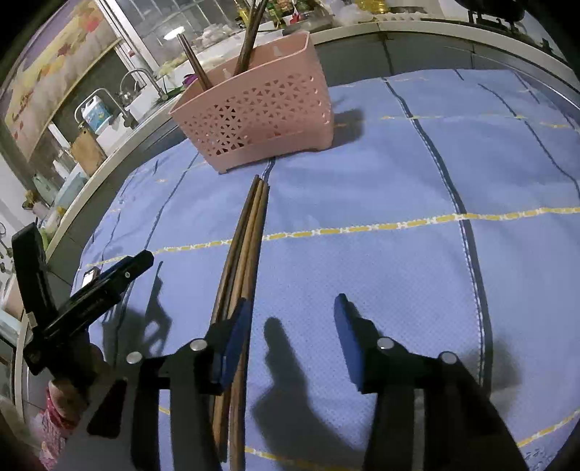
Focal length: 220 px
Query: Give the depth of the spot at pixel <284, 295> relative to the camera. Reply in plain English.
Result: The range from the camera to the spot at pixel <284, 295> is 14.4 cm.
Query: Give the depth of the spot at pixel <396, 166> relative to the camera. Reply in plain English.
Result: The range from the camera to the spot at pixel <396, 166> is 16.0 cm.
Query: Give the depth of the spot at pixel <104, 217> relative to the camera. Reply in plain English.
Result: The range from the camera to the spot at pixel <104, 217> is 42.7 cm.
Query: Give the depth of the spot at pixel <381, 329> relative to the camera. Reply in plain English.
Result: The range from the camera to the spot at pixel <381, 329> is 10.9 cm.
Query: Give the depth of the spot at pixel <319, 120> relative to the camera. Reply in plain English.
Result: The range from the camera to the spot at pixel <319, 120> is 18.3 cm.
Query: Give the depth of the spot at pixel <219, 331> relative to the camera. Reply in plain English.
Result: The range from the camera to the spot at pixel <219, 331> is 8.7 cm.
